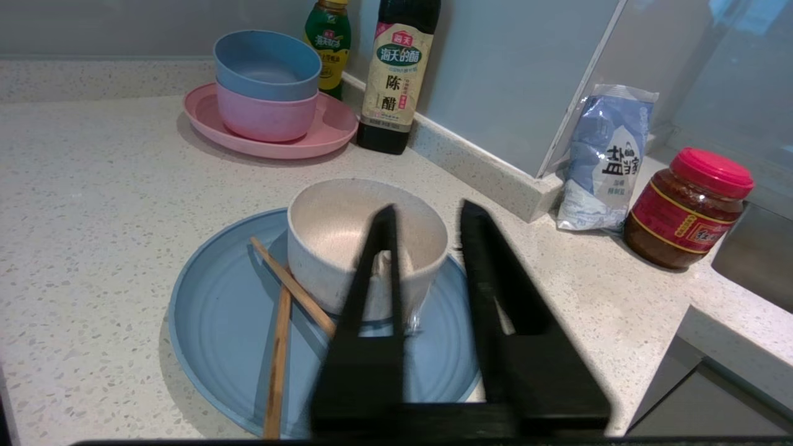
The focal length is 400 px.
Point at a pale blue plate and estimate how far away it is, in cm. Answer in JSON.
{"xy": [223, 335], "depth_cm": 24.3}
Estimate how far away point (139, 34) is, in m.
0.504
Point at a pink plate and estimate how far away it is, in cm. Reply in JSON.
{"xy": [322, 132], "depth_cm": 50.9}
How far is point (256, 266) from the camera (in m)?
0.292
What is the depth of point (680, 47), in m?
0.562
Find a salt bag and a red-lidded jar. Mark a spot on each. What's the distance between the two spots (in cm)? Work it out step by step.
Salt bag: pixel (604, 161), depth ≈ 42.6 cm
Red-lidded jar: pixel (687, 207), depth ≈ 39.1 cm
Difference across the image ≈ 8.3 cm
Depth difference = 42.6 - 39.1 = 3.5 cm
Straight-line distance = √(difference across the image² + depth difference²) = √(8.3² + 3.5²) = 9.0 cm
